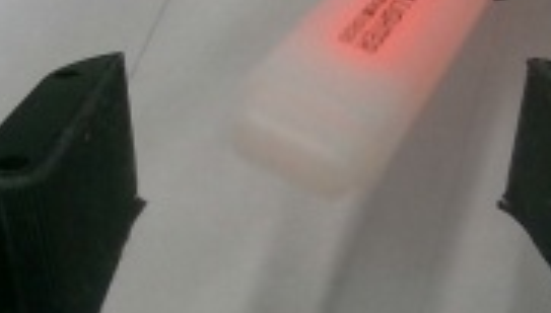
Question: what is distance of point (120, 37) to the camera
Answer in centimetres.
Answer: The distance from the camera to point (120, 37) is 19.0 centimetres.

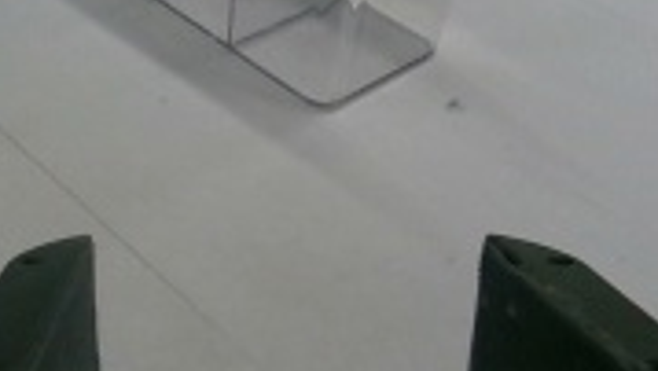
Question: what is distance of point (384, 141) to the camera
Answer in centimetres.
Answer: The distance from the camera to point (384, 141) is 24.2 centimetres.

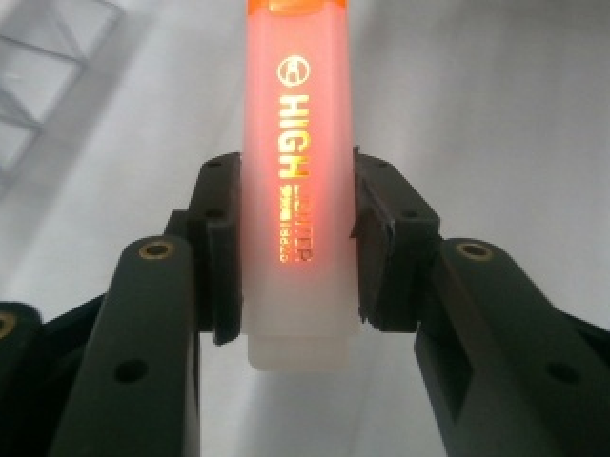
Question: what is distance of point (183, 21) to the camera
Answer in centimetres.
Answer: The distance from the camera to point (183, 21) is 21.1 centimetres.

